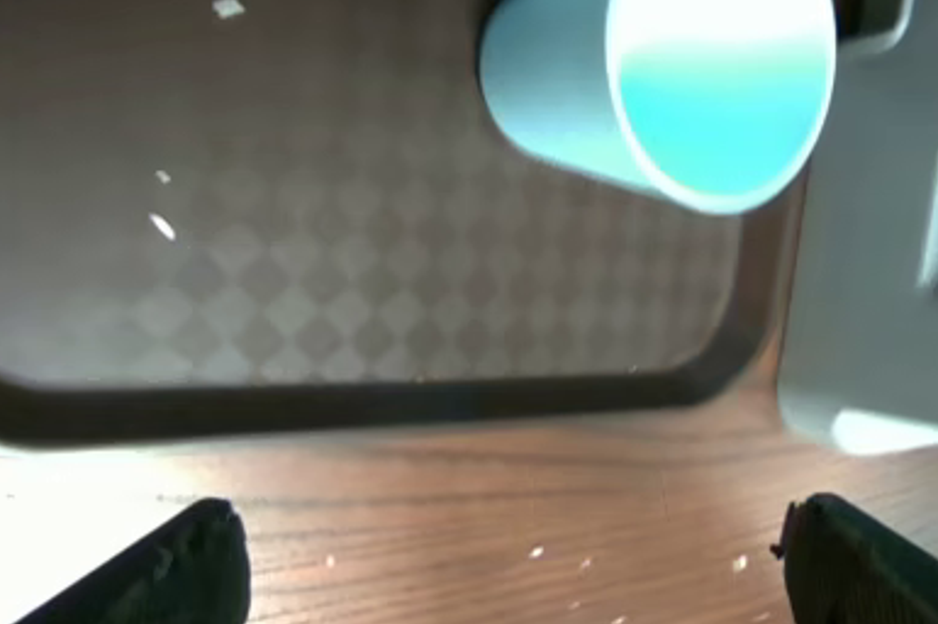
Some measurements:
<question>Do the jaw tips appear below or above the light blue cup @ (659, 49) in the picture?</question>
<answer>below</answer>
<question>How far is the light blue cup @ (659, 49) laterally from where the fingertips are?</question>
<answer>4.8 centimetres right</answer>
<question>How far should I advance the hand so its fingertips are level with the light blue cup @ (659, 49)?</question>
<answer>18.5 centimetres</answer>
